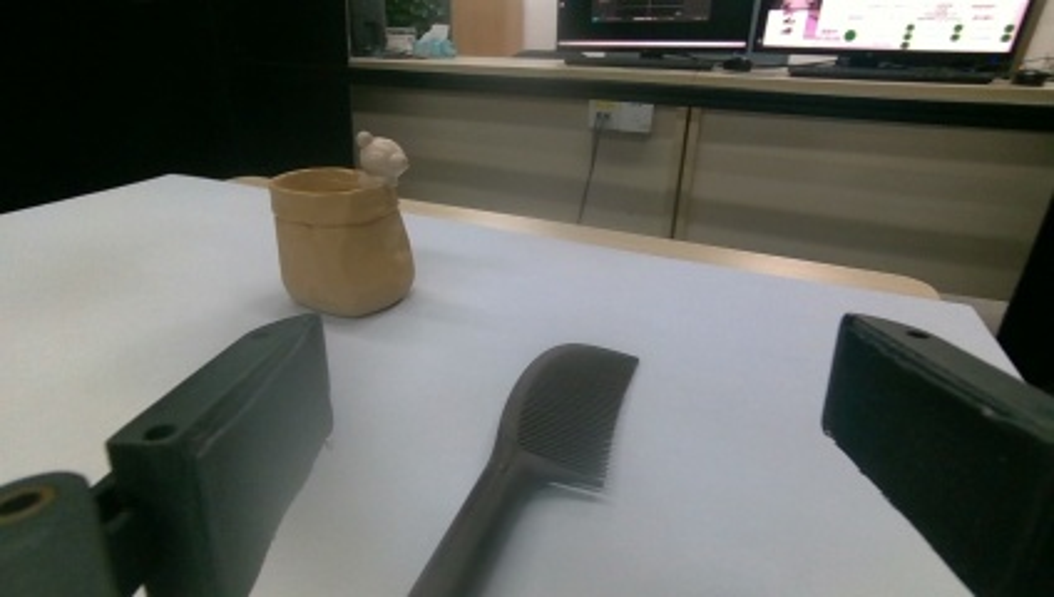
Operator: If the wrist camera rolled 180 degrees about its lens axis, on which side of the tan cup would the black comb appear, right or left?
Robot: Left.
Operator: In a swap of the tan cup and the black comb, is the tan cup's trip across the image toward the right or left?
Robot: Right.
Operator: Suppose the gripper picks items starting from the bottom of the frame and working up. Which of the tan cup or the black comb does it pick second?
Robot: The tan cup.
